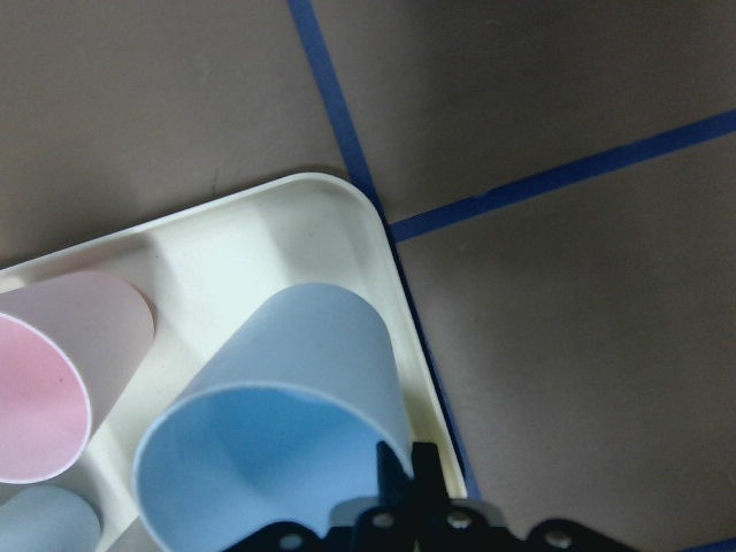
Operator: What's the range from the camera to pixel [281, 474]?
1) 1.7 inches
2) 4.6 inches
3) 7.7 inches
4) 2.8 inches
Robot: 3
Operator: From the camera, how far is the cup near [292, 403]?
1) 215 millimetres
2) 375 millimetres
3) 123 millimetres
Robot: 1
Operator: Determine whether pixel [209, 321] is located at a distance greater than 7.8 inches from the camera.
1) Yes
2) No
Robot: 1
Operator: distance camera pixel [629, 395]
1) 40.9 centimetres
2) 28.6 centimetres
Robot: 2
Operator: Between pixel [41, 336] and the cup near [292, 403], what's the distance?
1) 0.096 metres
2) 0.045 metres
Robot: 1
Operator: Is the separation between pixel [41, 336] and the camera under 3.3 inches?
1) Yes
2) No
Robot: 2
